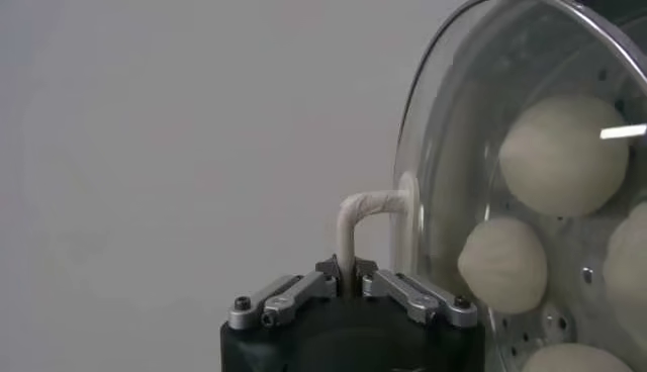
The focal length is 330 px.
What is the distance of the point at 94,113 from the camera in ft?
1.56

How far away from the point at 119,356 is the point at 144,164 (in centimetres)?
28.7

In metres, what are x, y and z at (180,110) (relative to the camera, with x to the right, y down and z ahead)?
(-0.209, -0.111, 0.479)

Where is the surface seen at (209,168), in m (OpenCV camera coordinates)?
(-0.169, -0.028, 0.486)

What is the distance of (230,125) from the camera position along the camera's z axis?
0.48m

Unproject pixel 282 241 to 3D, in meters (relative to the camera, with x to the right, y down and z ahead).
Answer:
(-0.064, 0.080, 0.498)

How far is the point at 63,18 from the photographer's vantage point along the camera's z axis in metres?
0.47

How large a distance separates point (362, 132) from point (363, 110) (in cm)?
3.3

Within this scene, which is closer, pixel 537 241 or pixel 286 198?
pixel 537 241

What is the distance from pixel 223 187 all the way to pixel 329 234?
6.69 inches

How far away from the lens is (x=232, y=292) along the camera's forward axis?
19.52 inches

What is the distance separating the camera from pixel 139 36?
468 mm

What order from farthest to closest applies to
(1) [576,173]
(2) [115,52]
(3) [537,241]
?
(2) [115,52] → (3) [537,241] → (1) [576,173]

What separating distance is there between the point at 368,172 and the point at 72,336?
50.0 centimetres

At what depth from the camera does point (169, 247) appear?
0.49 m

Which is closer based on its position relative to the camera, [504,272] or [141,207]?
[504,272]

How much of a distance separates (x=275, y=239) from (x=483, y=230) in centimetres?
30.8

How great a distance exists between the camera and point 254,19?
0.48 m

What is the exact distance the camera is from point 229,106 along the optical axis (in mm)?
483

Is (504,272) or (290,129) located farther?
(290,129)

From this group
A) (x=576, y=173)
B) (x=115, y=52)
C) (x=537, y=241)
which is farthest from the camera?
(x=115, y=52)

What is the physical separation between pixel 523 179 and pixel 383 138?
10.92 inches

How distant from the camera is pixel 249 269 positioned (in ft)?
1.63
